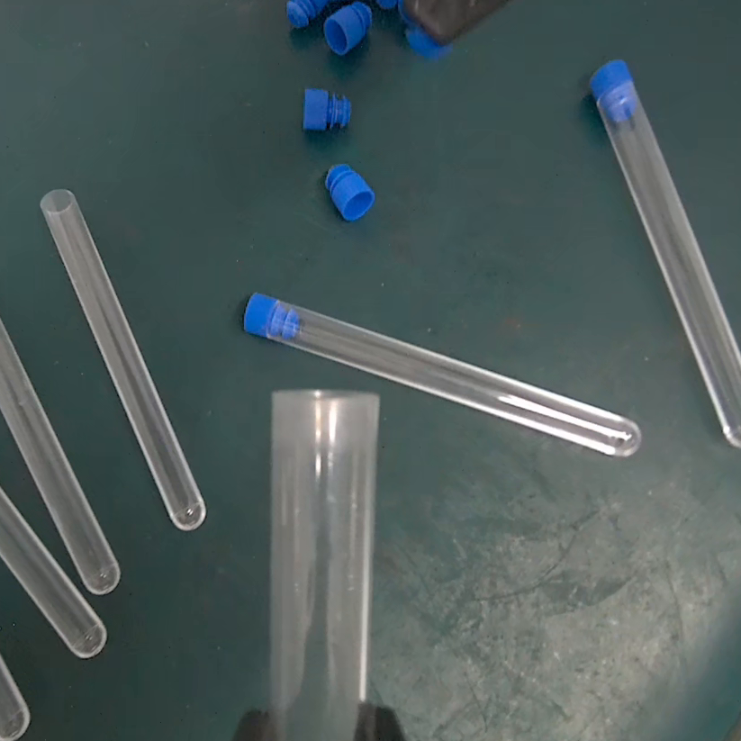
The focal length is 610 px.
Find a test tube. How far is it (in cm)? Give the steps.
Pixel: (158, 443)
Opposite edges: (52, 191), (194, 527)
Apparent size = sqrt((194 - 52)^2 + (527 - 191)^2) = 365 px
Actual size: about 15.6 cm
Depth = focal length * actual size / apparent size = 610 * 15.6 / 365 = 26.1 cm
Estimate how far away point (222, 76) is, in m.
0.28
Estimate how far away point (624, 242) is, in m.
0.25
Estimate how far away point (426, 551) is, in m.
0.23
